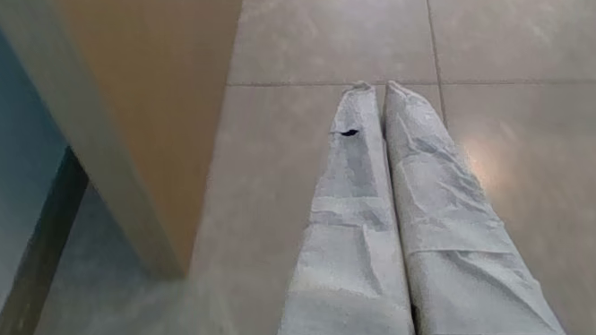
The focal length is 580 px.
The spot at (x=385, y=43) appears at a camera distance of 44.2 inches.
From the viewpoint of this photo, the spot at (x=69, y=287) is 33.5 inches away.
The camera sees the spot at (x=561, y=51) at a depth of 42.2 inches.
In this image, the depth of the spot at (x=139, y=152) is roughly 25.5 inches.
